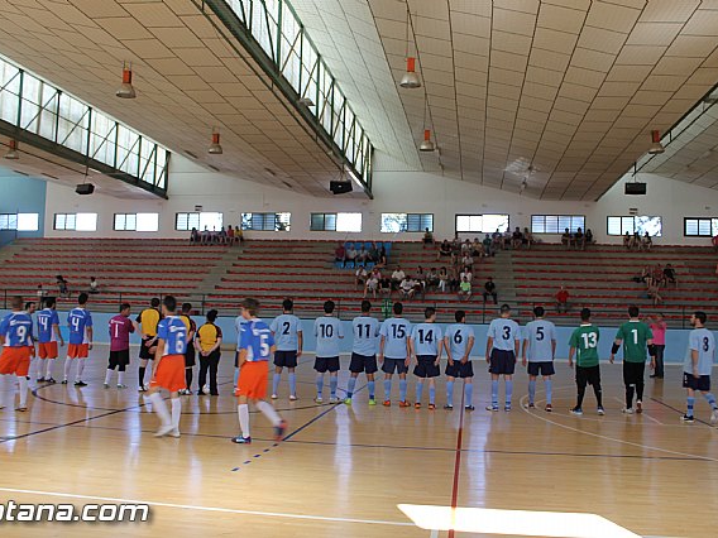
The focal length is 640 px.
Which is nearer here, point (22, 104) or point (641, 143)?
point (641, 143)

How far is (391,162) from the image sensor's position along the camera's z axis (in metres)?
33.6

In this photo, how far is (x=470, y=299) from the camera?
25.7 metres

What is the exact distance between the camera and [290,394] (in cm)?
1209

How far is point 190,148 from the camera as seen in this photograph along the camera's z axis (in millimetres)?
25570

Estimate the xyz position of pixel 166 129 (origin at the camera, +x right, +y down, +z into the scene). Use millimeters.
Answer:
(-6737, -4883, 22507)

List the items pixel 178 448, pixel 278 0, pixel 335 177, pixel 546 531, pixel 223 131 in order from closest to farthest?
1. pixel 546 531
2. pixel 178 448
3. pixel 278 0
4. pixel 223 131
5. pixel 335 177

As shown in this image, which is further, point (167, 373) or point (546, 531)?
point (167, 373)

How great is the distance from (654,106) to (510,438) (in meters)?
10.3

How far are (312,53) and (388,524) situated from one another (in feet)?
59.0

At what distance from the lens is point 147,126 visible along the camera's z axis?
2254 centimetres

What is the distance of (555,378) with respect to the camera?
56.5 feet

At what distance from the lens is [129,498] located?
225 inches

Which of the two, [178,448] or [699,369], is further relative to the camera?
[699,369]

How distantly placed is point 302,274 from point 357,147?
640cm

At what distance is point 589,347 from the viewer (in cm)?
1084

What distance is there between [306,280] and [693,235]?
752 inches

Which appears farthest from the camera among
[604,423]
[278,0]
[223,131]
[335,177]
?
[335,177]

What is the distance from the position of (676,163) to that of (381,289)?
14274 mm

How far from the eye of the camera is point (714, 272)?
2828 centimetres

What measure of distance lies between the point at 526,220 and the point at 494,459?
26255 millimetres

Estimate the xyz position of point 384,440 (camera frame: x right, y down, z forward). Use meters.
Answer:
(0.34, 2.26, 8.48)

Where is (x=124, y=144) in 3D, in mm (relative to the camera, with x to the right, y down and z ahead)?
(-11116, -5903, 30542)
